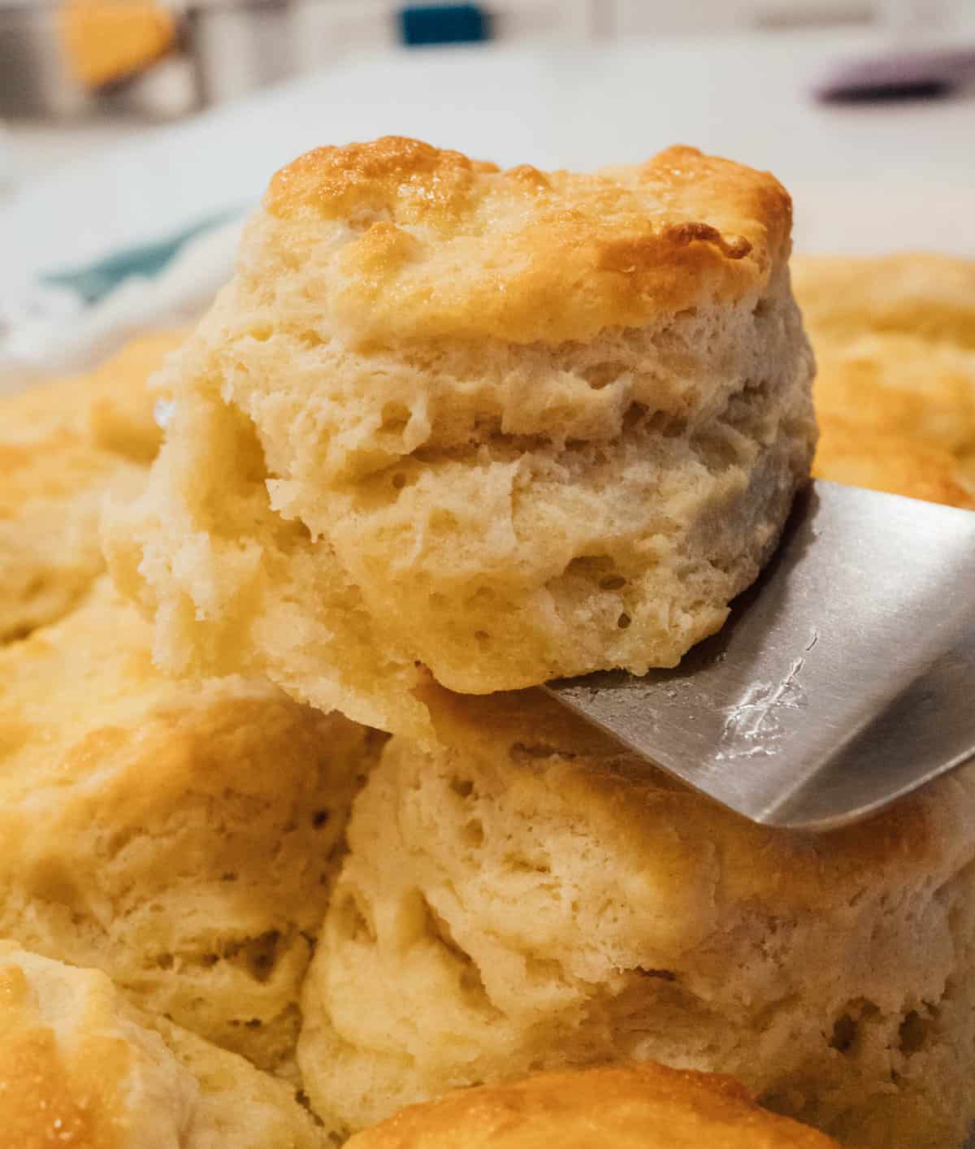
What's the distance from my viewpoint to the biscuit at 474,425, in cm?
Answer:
18.1
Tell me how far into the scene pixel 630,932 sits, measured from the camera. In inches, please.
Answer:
7.2
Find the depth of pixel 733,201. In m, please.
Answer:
0.199
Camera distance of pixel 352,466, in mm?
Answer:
180
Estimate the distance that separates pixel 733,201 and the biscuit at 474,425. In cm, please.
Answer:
4.2
